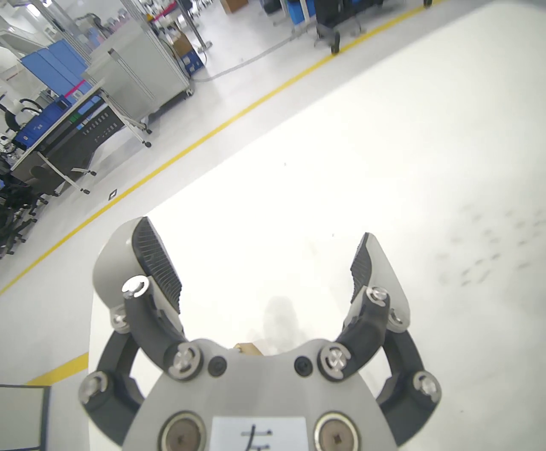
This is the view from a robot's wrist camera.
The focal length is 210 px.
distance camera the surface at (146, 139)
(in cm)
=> 240.4 cm.
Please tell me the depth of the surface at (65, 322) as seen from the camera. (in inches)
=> 57.9 in.
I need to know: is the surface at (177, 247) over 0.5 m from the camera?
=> No.
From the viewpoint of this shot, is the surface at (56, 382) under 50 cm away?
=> No.
